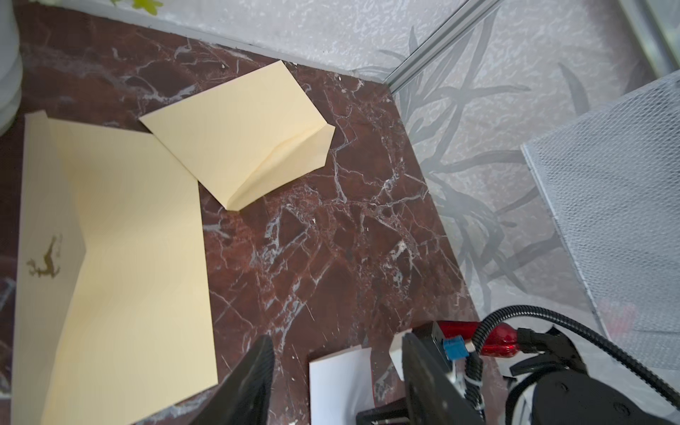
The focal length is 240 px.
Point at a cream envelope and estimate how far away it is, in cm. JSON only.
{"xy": [249, 135], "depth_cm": 29.7}
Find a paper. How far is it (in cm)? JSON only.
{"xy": [341, 381], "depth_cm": 27.7}
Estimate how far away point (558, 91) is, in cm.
42.5
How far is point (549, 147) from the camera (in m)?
0.401
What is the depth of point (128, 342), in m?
0.179
